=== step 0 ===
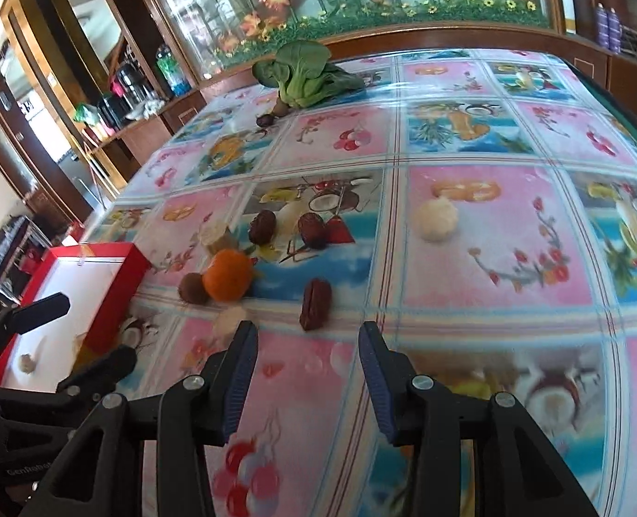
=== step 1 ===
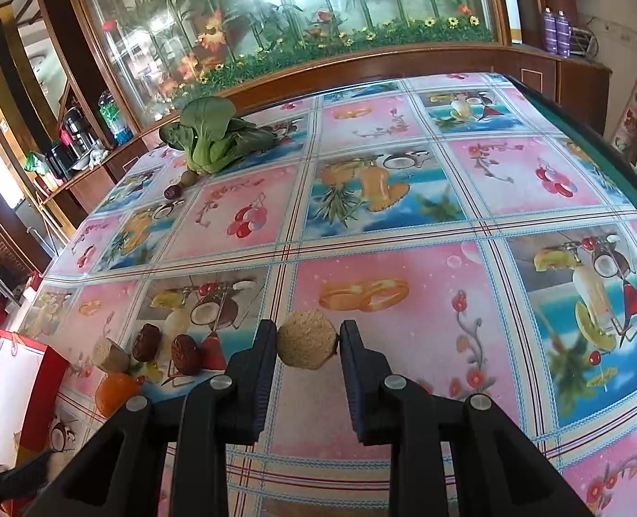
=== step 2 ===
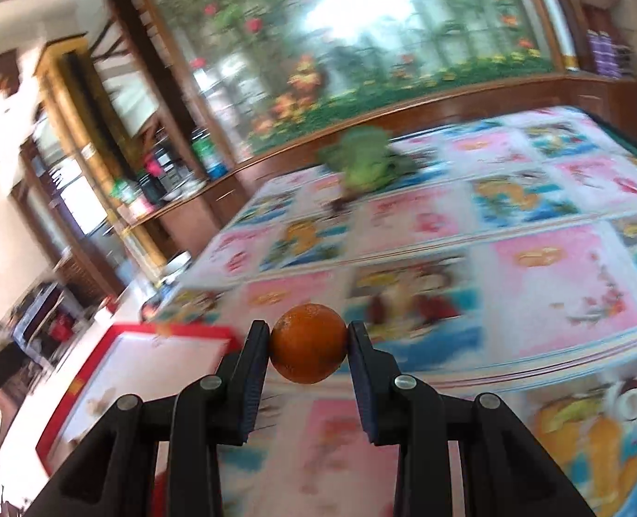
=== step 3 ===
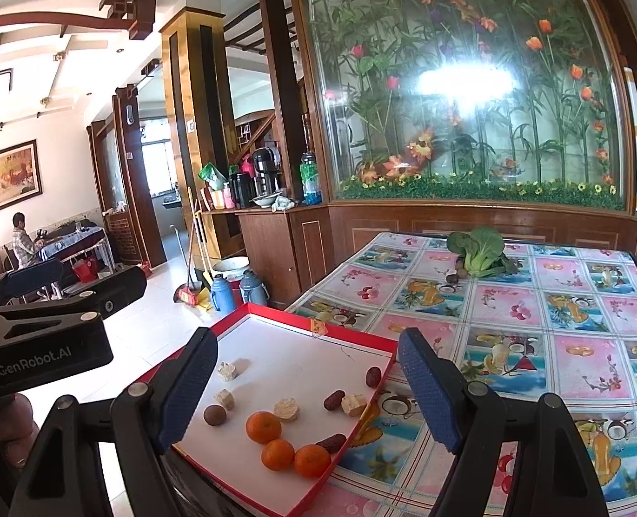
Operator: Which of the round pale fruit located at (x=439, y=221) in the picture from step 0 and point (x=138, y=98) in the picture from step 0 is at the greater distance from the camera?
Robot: Point (x=138, y=98) in the picture from step 0.
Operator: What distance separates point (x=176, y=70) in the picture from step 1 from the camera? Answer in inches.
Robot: About 36.3 in.
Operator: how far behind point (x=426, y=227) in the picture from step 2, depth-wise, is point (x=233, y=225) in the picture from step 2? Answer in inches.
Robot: About 9.6 in.
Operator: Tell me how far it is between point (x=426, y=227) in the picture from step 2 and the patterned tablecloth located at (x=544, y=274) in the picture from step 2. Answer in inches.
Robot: About 5.6 in.
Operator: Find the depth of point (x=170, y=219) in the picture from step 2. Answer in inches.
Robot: About 58.8 in.
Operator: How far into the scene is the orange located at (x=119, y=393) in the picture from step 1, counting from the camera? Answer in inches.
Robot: About 4.8 in.
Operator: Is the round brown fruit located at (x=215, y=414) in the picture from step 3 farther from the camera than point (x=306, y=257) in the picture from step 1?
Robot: Yes.
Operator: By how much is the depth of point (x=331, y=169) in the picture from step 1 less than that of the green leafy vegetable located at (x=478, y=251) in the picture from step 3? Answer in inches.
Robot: 8.8 in.
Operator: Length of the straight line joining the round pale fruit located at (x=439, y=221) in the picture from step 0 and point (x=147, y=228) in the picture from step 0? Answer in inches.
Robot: About 11.7 in.
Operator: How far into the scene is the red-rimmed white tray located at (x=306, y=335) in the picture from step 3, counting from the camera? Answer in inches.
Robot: About 15.6 in.
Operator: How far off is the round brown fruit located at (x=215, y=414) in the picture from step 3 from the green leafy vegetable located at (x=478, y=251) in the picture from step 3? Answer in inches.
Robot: About 19.9 in.
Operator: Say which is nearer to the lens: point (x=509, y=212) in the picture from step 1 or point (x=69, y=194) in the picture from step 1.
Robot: Point (x=509, y=212) in the picture from step 1.
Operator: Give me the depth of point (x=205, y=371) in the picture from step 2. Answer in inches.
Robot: About 9.6 in.
